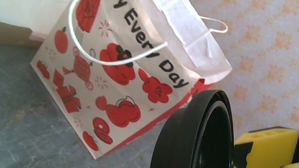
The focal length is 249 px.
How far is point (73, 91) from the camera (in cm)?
39.5
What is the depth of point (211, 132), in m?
0.154
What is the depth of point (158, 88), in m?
0.320
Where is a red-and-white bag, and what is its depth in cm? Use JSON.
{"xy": [113, 88], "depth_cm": 34.8}
